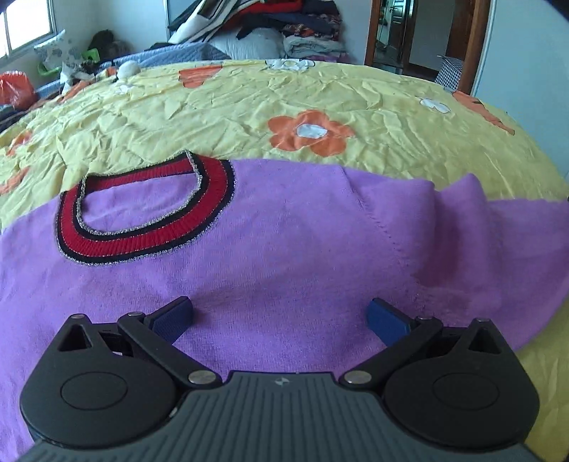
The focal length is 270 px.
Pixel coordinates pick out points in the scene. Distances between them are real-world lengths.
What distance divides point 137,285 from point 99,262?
4.2cm

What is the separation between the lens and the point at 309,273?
0.496 feet

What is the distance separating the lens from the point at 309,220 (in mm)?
178

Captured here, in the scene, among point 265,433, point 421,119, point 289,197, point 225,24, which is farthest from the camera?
point 225,24

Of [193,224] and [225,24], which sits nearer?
[193,224]

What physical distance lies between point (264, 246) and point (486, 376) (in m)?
0.138

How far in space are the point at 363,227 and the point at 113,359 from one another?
0.156 metres

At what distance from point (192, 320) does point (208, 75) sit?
0.460 metres

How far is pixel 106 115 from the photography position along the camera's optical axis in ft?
1.084

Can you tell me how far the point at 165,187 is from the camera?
7.96 inches

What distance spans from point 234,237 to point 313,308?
6.9 centimetres

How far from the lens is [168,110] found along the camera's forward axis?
12.59 inches

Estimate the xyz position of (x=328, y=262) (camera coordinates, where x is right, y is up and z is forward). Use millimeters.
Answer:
(29, -14, 156)

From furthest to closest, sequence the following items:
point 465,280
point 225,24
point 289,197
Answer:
1. point 225,24
2. point 289,197
3. point 465,280

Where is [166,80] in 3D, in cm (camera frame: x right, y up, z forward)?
(-22.8, 31.8, 42.9)

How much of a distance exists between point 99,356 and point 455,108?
1.814ft

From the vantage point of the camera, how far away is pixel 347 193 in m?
0.193

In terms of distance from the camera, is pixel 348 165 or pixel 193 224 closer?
pixel 193 224

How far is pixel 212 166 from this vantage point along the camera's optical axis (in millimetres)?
213

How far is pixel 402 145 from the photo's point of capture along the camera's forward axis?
0.848 feet

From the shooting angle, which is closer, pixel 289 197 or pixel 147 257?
pixel 147 257

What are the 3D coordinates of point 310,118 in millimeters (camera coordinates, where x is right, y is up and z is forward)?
(35, 140, 288)

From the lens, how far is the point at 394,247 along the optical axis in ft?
0.512
